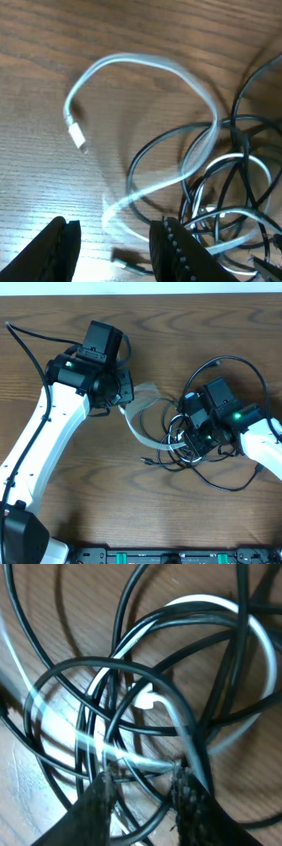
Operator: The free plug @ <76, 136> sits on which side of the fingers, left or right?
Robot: That's left.
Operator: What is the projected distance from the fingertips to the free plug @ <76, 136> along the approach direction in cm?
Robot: 16.0 cm forward.
